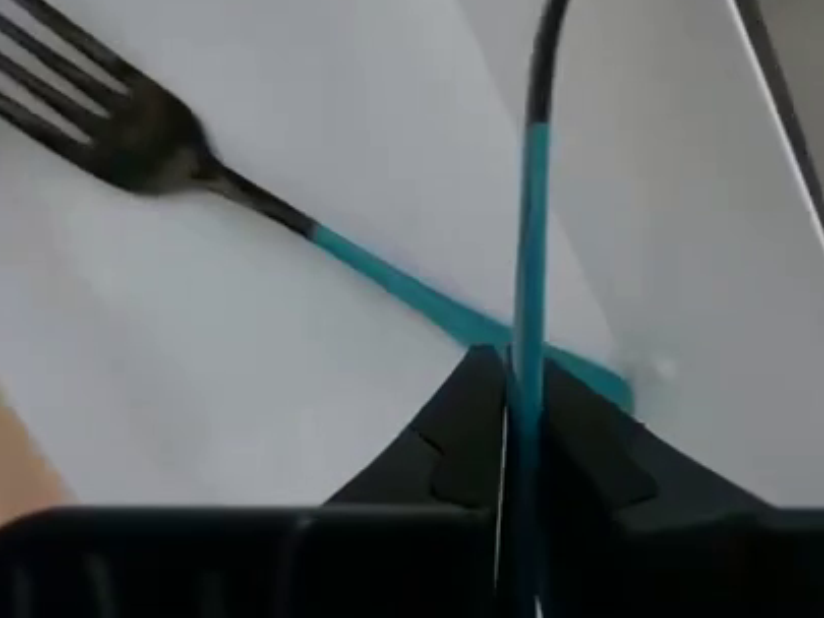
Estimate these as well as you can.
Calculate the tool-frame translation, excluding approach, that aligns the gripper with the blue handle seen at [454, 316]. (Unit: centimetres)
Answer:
left by 0.8 cm; down by 2.3 cm
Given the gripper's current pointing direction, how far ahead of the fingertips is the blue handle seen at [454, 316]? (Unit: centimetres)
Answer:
around 6.8 cm
